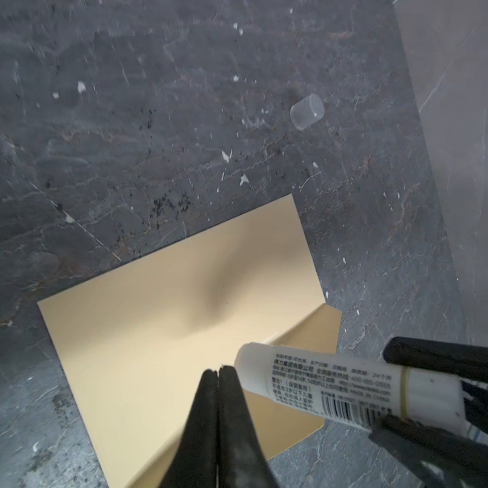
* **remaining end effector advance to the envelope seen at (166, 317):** 74 mm
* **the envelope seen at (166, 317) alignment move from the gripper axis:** 32 mm to the left, then 38 mm down
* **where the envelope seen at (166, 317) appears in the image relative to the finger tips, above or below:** above
